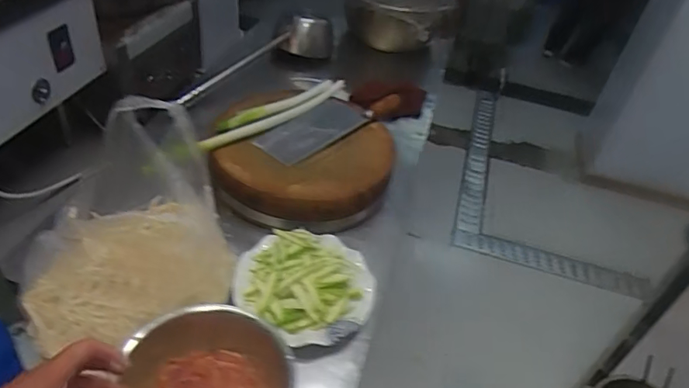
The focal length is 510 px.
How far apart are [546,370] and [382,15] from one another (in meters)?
1.250

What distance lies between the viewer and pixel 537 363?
1.711 metres

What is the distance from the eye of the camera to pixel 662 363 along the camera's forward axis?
143.9 cm

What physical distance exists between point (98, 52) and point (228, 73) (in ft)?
3.211

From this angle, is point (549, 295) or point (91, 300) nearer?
point (91, 300)

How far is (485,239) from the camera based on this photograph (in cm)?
219.0

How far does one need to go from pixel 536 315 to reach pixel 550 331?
83 millimetres

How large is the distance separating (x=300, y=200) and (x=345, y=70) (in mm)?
528

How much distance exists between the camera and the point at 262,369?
2.352 feet

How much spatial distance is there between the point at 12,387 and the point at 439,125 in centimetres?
259.3

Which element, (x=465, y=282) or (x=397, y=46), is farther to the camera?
(x=465, y=282)

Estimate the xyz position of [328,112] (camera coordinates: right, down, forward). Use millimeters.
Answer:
(-35, -178, 1117)

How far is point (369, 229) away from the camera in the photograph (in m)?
0.993

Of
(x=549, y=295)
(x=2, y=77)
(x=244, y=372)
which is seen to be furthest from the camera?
(x=549, y=295)

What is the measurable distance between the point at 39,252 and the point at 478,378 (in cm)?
134.6

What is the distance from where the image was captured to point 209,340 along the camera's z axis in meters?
0.729

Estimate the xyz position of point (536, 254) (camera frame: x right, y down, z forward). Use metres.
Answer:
(0.814, 0.258, 2.177)

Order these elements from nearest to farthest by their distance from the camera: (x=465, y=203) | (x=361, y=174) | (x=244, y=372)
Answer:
(x=244, y=372) → (x=361, y=174) → (x=465, y=203)

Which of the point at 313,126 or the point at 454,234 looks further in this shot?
the point at 454,234

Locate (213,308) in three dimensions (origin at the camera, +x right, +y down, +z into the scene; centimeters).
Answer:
(-18.1, 15.9, 71.2)

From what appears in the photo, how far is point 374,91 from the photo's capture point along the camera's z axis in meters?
1.241

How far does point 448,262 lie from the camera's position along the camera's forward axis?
2062 millimetres

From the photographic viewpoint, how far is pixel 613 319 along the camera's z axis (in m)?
1.779
